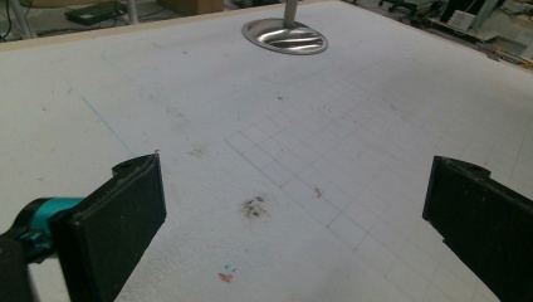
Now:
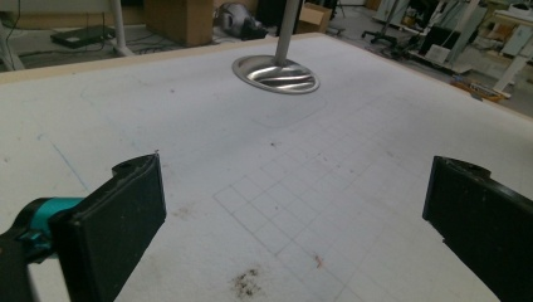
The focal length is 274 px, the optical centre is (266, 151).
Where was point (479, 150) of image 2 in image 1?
[486, 106]
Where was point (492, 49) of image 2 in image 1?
[523, 14]
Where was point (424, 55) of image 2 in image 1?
[445, 23]
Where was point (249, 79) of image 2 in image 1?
[259, 42]
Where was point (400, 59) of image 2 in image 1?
[419, 27]
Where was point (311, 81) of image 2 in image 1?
[319, 43]
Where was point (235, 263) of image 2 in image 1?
[244, 192]
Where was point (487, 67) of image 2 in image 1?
[516, 33]
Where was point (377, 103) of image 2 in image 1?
[385, 63]
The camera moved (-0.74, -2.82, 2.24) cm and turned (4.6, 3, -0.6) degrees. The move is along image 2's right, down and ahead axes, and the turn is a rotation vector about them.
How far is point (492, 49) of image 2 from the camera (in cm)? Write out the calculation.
Match in image 1: (523, 14)
Lens distortion: small
Corrected for the turn = (523, 14) rotated by (-4.6, -3, 0.6) degrees = (490, 48)
Shift in x = 490 − 492 = -2 px, too small to triangulate
Estimated depth ≈ 331.9 cm
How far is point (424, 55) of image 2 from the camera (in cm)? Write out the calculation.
Match in image 1: (445, 23)
Lens distortion: small
Corrected for the turn = (445, 23) rotated by (-4.6, -3, 0.6) degrees = (421, 54)
Shift in x = 421 − 424 = -3 px, too small to triangulate
Estimated depth ≈ 308.4 cm
